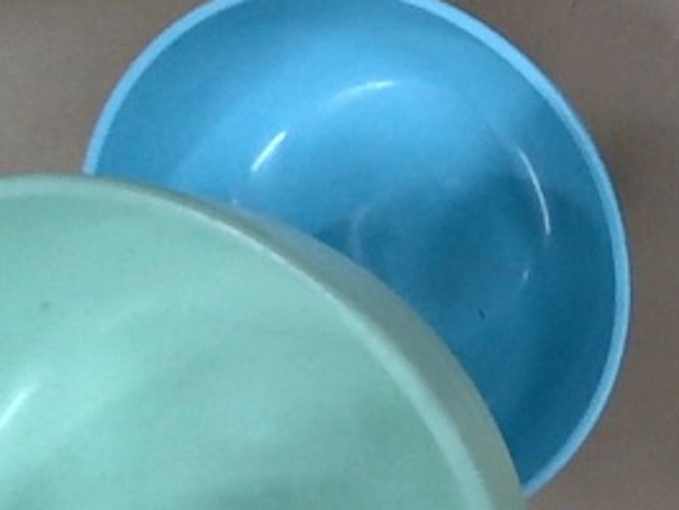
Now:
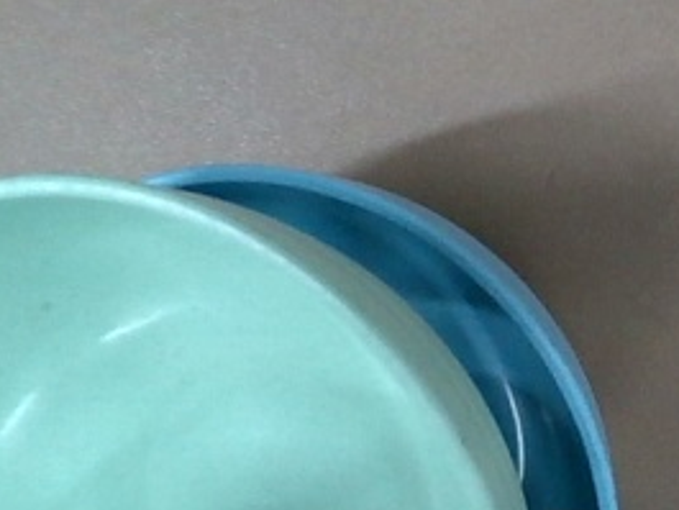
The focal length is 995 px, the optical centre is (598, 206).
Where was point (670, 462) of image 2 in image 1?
[672, 254]
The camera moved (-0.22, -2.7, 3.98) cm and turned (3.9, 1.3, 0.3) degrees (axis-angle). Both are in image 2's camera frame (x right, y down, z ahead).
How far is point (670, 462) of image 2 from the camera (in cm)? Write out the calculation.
In image 1: (672, 254)
Lens distortion: small
Corrected for the turn = (672, 254) rotated by (-3.9, -1.3, -0.3) degrees = (650, 322)
Shift in y = 322 - 462 = -140 px
Pixels from centre = 322 - 206 = 116 px
Depth = (focal length × move down - pixels from centre × move ahead) / shift = (995 × (-2.7) - 116 × 3.98) / (-140) = (-2686.5 - 461.68) / (-140) = -3148.18 / (-140) = 22.5 cm
